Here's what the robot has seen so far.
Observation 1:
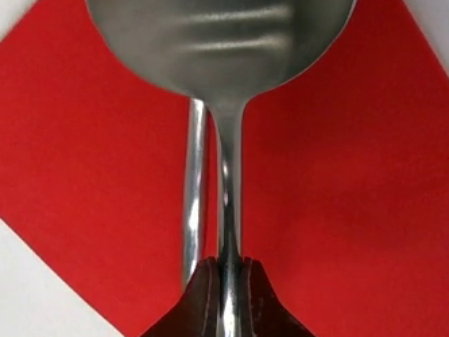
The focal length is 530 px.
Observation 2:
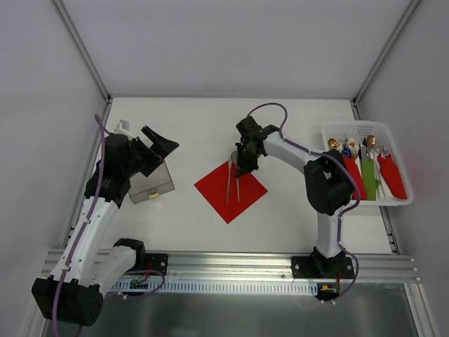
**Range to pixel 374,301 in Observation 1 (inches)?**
7.6 inches

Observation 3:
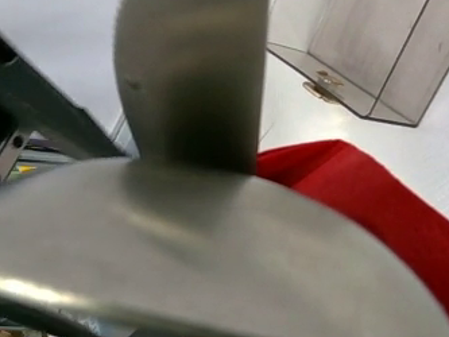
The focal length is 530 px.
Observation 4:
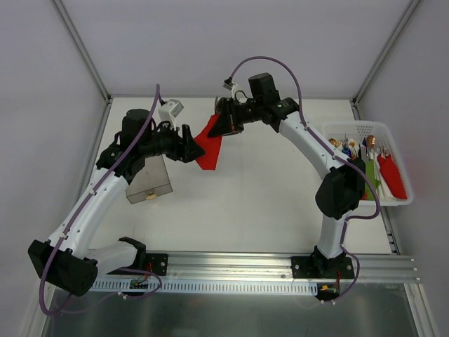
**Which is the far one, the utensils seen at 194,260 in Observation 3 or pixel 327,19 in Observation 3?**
pixel 327,19 in Observation 3

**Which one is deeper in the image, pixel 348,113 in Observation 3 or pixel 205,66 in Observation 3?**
pixel 348,113 in Observation 3

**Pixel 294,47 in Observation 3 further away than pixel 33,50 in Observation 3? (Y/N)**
N

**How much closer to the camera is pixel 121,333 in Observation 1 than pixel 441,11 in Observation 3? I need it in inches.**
5.4 inches

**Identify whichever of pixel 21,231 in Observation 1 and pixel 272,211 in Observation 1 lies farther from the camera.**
pixel 21,231 in Observation 1

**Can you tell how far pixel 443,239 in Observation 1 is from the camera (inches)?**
6.6 inches

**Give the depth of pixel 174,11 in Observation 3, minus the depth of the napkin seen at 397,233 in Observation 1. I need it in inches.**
-3.6 inches

